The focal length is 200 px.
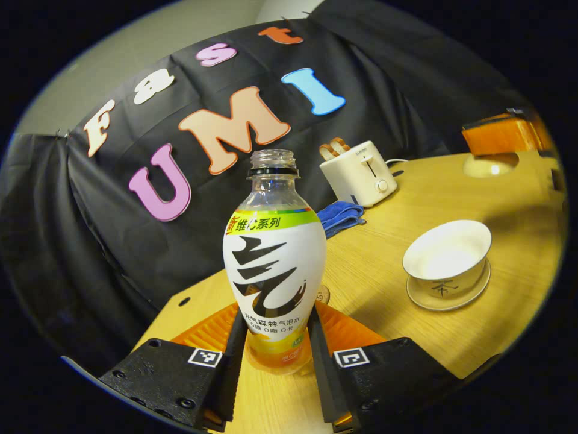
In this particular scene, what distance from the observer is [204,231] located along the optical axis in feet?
2.233

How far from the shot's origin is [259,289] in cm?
9.0

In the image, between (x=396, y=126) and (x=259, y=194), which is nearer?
(x=259, y=194)

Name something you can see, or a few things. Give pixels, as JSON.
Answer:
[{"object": "uncapped water bottle", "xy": [275, 259]}, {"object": "lid", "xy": [487, 167]}, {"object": "open white teacup", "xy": [447, 256]}]

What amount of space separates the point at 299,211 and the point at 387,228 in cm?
29.8

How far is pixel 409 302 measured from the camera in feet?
0.496

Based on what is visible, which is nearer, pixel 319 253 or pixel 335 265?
pixel 319 253

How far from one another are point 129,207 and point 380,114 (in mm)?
1199

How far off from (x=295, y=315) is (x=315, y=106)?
0.813 m

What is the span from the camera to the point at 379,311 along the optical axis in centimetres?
16.5

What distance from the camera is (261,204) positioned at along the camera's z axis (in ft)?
0.323

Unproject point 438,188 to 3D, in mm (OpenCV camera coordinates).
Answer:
(348, -74, 344)

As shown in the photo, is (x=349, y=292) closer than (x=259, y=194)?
No

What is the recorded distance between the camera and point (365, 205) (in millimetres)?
460

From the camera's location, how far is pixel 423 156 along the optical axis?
743mm

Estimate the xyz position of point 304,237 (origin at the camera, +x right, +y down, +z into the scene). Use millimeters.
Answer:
(8, 11, 93)

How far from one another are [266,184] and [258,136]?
0.636 meters

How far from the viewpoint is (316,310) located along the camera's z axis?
12.1 cm
